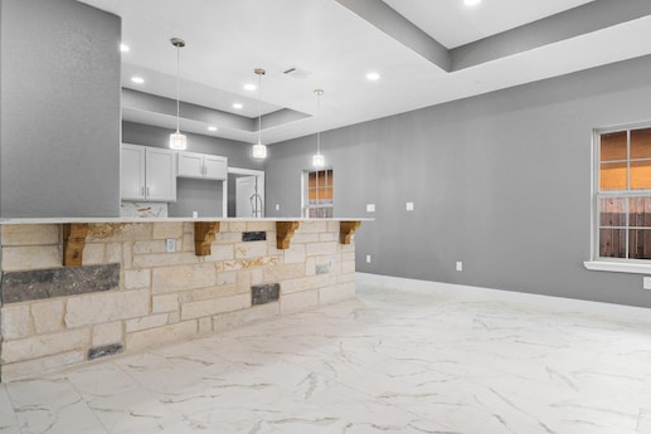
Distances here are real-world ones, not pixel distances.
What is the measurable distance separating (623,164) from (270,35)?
401 cm

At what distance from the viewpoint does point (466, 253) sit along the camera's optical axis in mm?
5100

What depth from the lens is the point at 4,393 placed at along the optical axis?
7.37ft

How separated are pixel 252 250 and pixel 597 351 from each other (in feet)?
10.1

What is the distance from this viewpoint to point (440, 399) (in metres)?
2.05

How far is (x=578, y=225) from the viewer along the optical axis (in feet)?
13.7

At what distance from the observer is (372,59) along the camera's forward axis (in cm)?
400

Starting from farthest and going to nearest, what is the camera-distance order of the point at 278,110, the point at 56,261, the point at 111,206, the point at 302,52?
the point at 278,110
the point at 302,52
the point at 111,206
the point at 56,261

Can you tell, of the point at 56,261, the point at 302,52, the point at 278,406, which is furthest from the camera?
the point at 302,52

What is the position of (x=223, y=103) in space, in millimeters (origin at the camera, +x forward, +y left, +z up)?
(6246, 1640, 1831)

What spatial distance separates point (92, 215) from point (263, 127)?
4.25 m

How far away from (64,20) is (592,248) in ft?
18.0

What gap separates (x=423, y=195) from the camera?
221 inches

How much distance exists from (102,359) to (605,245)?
5.06m

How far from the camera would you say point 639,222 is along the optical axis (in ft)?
13.0

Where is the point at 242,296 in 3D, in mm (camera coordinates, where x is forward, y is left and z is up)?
(3598, 784, -757)

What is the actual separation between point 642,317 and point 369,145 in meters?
4.32

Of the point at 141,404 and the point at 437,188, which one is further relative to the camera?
the point at 437,188

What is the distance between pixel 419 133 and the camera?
5.67 metres

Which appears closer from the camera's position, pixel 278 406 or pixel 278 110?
pixel 278 406

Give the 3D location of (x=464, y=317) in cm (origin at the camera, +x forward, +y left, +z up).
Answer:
(387, -147, -107)

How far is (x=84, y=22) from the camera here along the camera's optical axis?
124 inches

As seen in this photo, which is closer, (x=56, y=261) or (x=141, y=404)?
(x=141, y=404)
